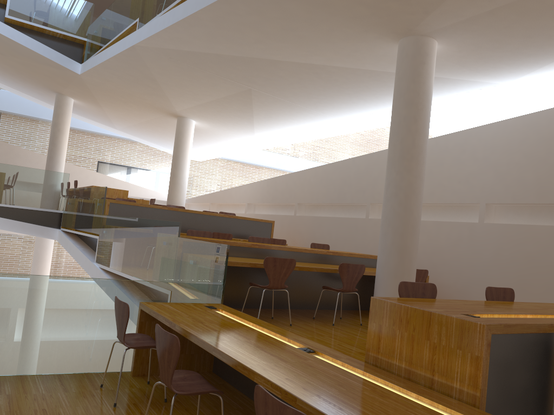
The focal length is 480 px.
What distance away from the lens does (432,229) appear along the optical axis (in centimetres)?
706

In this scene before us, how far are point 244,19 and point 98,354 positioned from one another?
3.92 meters

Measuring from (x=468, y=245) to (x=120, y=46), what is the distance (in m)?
6.13

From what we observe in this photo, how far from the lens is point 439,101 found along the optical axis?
290 inches

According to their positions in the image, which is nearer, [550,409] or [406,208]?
[550,409]

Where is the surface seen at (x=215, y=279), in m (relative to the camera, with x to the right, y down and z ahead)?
(-0.58, 0.69, 4.56)

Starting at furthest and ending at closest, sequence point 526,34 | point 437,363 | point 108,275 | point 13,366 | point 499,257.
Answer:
point 108,275 → point 499,257 → point 526,34 → point 13,366 → point 437,363

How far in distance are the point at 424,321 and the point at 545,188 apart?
163 inches

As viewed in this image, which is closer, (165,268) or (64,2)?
(165,268)

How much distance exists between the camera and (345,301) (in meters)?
6.59

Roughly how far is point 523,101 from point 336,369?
5.18 m

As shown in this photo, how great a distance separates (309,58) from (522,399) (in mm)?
5197

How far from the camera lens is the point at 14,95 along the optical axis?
13341mm

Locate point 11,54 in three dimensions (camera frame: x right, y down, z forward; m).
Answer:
(-5.57, -3.21, 10.08)

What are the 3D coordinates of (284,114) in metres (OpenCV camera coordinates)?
(0.14, -1.83, 9.44)

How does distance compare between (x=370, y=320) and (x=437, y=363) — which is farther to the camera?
(x=370, y=320)

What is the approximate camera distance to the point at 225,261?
14.6ft

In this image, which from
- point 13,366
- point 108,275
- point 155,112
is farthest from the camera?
point 155,112

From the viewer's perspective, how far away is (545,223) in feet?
19.3

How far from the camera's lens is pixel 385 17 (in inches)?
194

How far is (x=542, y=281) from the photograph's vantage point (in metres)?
5.62

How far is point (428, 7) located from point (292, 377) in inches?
150

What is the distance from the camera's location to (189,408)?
3385mm
